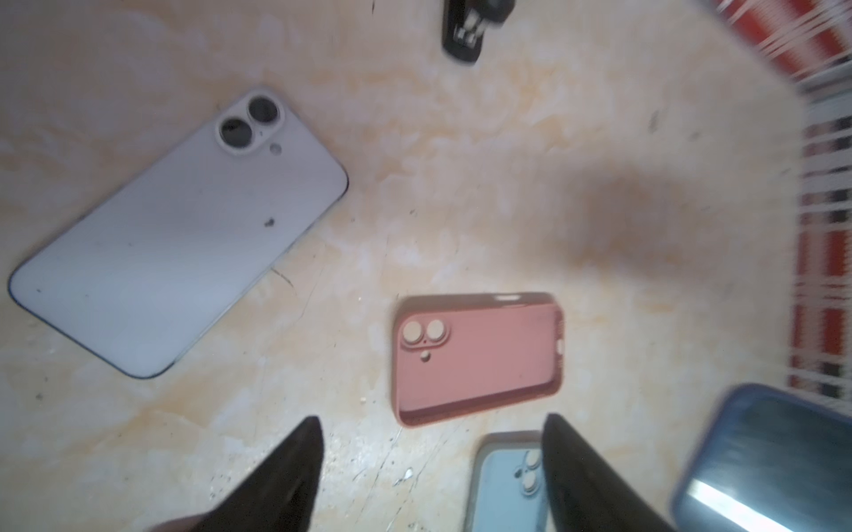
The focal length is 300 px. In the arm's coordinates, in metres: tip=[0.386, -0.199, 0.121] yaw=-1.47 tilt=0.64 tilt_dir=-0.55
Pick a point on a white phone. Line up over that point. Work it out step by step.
White phone: at (180, 231)
Spot straight below the gripper: (359, 351)
Error right in the image ≈ -0.092 m
Error up in the image ≈ 0.069 m
Image right, in the arm's axes = (cos(yaw), sin(yaw)) = (cos(-1.47), sin(-1.47)) = (0.101, -0.995)
Image up, in the arm's axes = (-sin(yaw), cos(yaw)) = (0.995, 0.101)
Move = error right × image right + error up × image up = -0.092 × (0.101, -0.995) + 0.069 × (0.995, 0.101) = (0.059, 0.099) m
Goal = tip + move = (0.386, -0.199) + (0.059, 0.099) = (0.445, -0.100) m
Length of the move = √(0.059² + 0.099²) = 0.115 m
Lined up before moving (within 0.02 m)? 0.115 ≥ 0.02, so no
